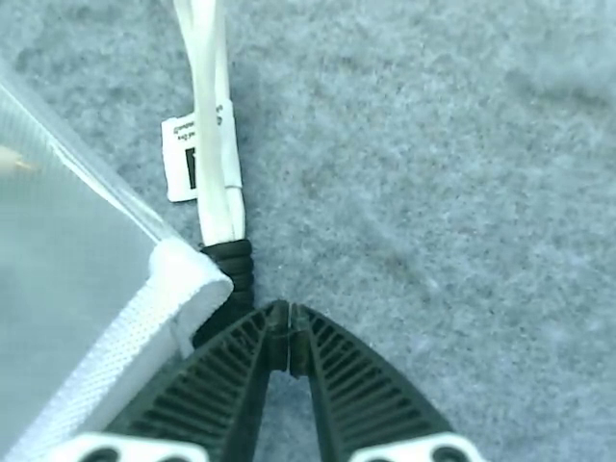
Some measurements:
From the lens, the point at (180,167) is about 14.3 centimeters away.
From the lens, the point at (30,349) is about 13.4 centimeters away.
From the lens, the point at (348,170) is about 14.2 centimeters away.
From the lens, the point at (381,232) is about 13.8 centimeters away.
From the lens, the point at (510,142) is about 14.2 centimeters away.
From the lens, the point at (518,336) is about 13.2 centimeters away.
